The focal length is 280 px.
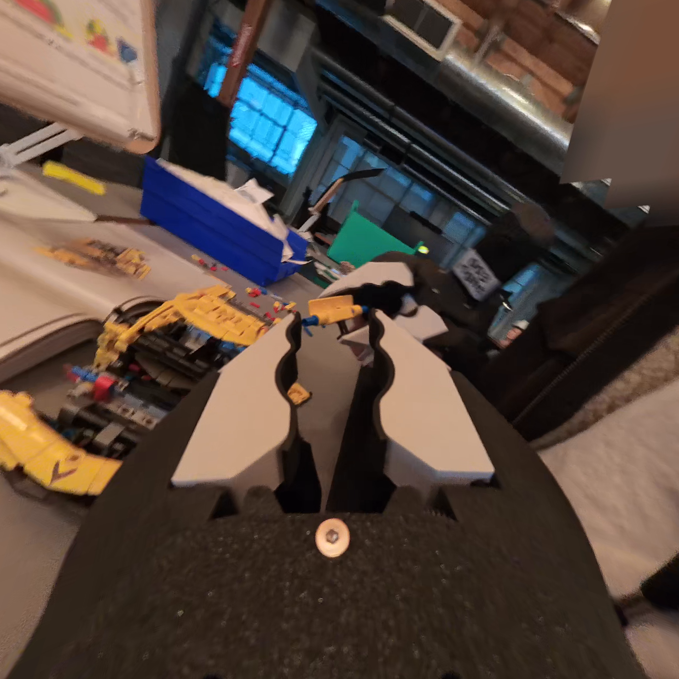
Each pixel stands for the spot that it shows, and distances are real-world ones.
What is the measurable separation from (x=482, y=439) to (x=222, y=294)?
12.56 inches

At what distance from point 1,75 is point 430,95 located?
5948mm

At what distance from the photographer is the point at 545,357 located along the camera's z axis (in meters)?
0.285

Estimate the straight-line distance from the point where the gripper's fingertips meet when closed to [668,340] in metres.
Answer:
0.228

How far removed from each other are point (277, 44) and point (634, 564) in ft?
21.739

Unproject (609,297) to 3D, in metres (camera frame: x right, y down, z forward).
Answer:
(0.241, -0.038, 0.255)

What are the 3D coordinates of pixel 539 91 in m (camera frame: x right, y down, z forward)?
(2.309, -2.859, 3.283)

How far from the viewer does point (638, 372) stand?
8.04 inches

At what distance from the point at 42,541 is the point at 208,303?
17.1 centimetres

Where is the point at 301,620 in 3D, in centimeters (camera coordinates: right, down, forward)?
(-0.6, 4.0, 4.1)

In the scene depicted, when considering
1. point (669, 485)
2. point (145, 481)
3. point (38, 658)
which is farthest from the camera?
point (669, 485)

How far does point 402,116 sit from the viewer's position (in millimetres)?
4886

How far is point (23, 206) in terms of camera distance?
1.114ft

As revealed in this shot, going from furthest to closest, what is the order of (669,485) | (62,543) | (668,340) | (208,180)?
(208,180)
(668,340)
(669,485)
(62,543)

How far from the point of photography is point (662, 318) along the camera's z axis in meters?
0.196

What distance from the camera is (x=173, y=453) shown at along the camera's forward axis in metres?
0.068

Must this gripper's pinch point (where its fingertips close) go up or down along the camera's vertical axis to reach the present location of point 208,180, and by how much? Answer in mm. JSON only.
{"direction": "up", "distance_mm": 320}

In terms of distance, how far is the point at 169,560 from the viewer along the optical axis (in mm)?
47

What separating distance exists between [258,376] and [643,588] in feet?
0.755

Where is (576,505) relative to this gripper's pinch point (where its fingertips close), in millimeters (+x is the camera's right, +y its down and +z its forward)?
(163, 129, 44)

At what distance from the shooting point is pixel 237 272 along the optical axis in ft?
1.817

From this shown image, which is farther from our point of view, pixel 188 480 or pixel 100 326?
pixel 100 326

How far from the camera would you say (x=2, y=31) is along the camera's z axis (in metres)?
0.242

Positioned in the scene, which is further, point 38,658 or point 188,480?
point 188,480

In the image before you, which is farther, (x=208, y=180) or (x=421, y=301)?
(x=208, y=180)

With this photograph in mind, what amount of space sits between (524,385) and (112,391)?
0.344 metres

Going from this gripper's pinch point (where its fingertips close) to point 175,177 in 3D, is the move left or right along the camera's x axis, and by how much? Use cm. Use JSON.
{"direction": "left", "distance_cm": 28.6}
